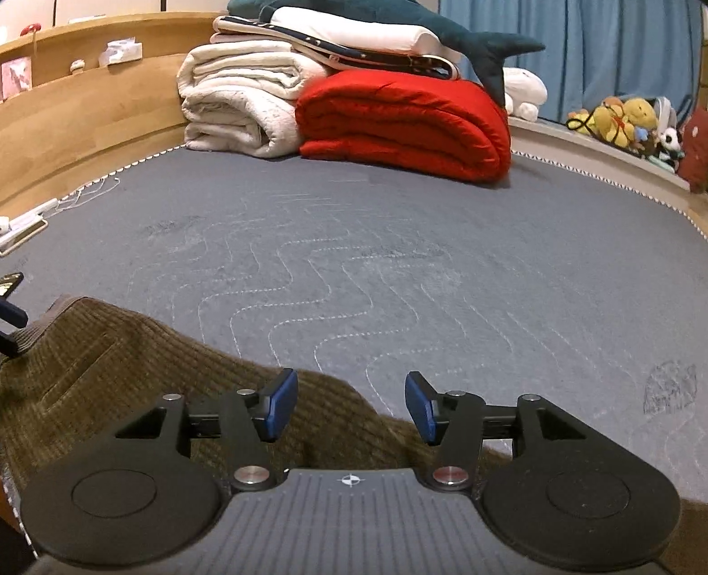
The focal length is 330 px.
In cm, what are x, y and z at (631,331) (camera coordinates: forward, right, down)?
(38.0, 41.1, 6.1)

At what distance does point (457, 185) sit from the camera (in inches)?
32.82

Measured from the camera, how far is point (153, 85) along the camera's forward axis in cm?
103.7

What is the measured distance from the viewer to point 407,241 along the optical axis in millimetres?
565

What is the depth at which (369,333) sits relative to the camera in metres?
0.377

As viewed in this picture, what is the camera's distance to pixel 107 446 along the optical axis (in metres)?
0.055

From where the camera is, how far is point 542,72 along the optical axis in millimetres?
1489

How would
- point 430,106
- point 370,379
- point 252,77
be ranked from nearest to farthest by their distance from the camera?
point 370,379, point 430,106, point 252,77

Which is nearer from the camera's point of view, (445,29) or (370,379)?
(370,379)

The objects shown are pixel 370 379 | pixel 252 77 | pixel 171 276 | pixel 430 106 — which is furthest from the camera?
pixel 252 77

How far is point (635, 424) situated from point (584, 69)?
2087 mm

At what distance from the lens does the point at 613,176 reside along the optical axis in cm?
109.2

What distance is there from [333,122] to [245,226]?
0.509 meters

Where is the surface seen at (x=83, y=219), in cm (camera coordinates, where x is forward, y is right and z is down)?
(67.0, -70.3, -18.6)

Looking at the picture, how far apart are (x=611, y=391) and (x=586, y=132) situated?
148.3 centimetres

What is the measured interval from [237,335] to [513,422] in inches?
13.18

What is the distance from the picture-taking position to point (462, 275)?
19.19 inches

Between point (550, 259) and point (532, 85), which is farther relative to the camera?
point (532, 85)

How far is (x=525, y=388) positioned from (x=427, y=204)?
483 millimetres

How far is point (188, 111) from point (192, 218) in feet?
2.615

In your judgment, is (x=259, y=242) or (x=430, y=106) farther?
(x=430, y=106)

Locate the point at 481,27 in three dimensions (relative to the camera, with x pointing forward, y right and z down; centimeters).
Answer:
(150.8, 76.6, -158.2)

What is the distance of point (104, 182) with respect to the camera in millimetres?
930
